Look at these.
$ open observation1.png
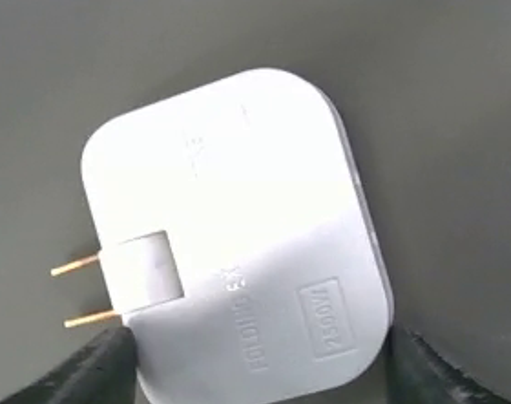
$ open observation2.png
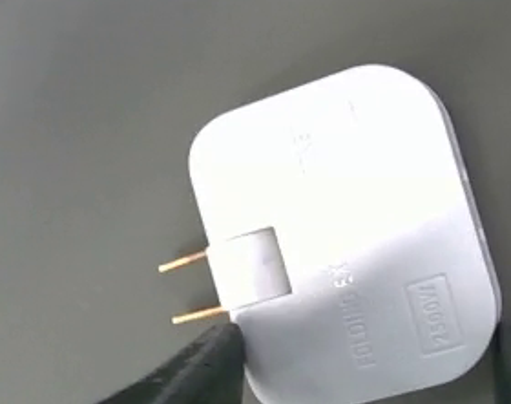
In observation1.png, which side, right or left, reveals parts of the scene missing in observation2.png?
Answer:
right
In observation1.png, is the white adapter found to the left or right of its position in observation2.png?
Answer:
left
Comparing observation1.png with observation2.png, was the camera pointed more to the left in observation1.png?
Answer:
no
